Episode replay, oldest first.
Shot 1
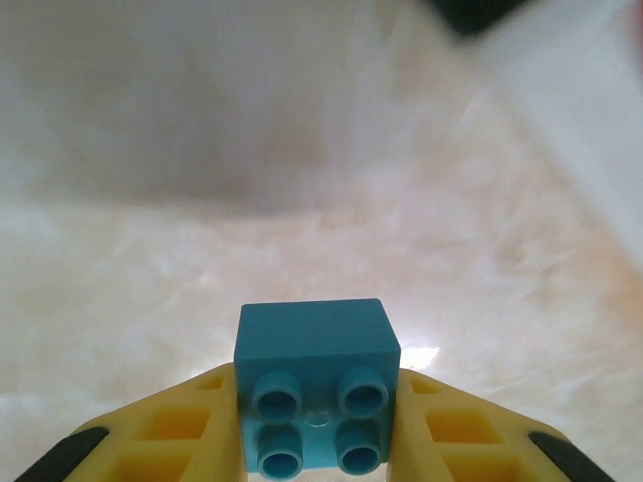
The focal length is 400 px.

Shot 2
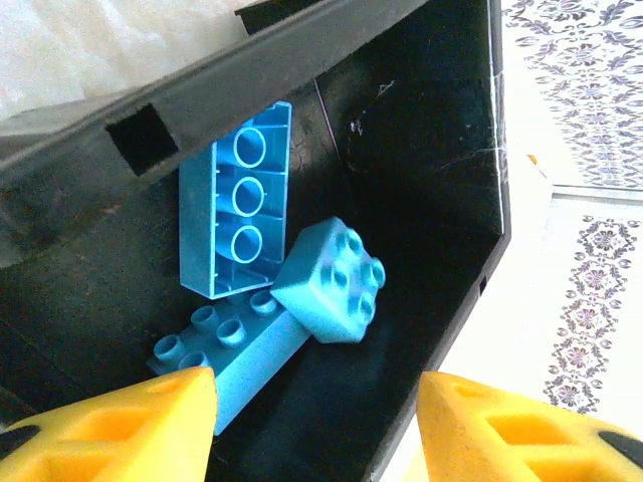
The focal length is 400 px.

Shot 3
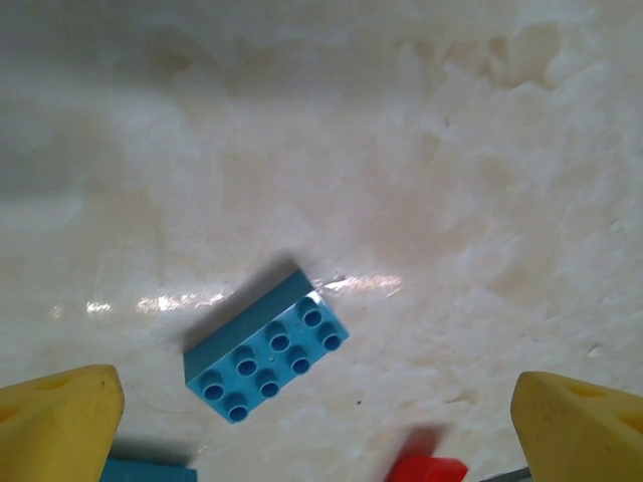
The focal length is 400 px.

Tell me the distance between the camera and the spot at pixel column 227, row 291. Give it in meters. 0.166 metres
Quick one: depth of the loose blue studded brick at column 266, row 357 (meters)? 0.162 metres
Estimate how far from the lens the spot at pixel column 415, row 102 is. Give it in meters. 0.164 metres
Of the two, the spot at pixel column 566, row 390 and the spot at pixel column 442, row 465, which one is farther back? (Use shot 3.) the spot at pixel column 442, row 465
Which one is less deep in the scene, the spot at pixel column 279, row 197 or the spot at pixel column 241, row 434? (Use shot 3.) the spot at pixel column 279, row 197
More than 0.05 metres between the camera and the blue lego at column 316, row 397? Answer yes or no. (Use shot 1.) yes
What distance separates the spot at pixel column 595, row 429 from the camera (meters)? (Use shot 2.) 0.064 metres
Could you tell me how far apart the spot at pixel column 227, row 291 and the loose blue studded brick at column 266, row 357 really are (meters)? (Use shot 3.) 0.032 metres
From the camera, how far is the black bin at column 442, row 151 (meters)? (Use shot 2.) 0.158 metres
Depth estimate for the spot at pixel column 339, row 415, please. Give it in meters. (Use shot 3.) 0.214 metres
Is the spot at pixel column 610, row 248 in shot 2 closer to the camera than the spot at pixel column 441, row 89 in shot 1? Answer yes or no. no
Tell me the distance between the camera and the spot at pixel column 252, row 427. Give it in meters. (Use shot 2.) 0.133 metres
